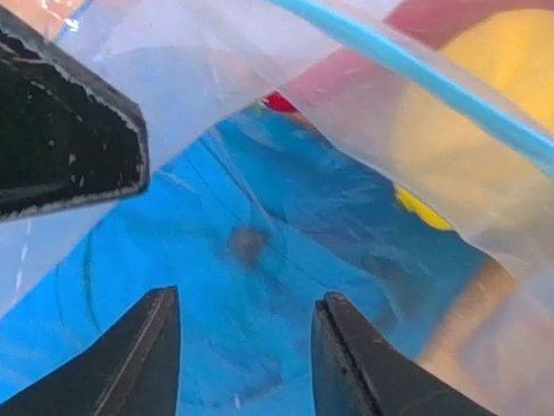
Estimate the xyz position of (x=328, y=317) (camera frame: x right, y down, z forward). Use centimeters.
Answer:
(0.9, 1.9, 12.9)

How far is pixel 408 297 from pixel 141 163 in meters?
0.211

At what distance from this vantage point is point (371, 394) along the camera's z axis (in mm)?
92

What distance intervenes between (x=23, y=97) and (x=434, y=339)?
0.790 feet

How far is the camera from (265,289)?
0.318 meters

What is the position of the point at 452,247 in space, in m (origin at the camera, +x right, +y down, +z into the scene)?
(0.070, 0.016, 0.303)

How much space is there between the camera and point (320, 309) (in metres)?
0.137

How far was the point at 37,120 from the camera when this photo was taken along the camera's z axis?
0.099 m

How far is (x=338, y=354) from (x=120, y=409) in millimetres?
36

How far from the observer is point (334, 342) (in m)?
0.117

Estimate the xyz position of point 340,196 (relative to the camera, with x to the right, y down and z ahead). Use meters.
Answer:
(0.027, -0.005, 0.318)

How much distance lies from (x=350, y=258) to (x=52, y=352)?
0.151m

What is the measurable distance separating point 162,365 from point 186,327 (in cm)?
21.6

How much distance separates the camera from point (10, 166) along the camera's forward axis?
0.324 feet

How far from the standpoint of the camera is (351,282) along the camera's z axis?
306 millimetres

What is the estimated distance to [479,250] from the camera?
0.298 meters

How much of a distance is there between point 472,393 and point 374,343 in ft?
0.670

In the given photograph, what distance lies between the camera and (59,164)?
10.2 centimetres
